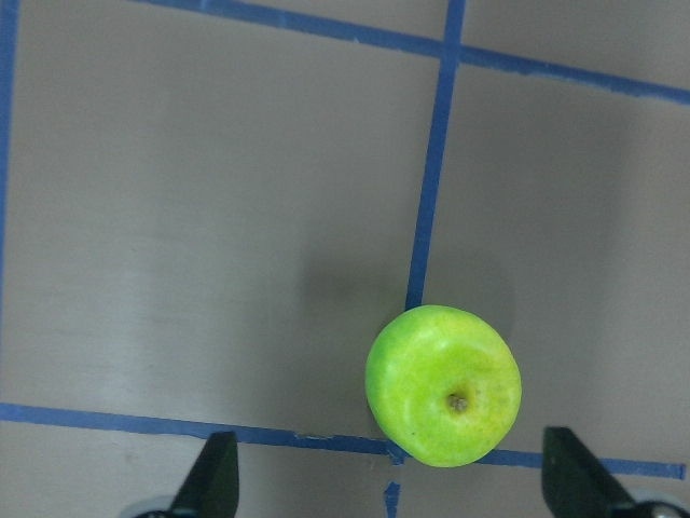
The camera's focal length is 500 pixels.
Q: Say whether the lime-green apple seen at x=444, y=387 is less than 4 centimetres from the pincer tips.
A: no
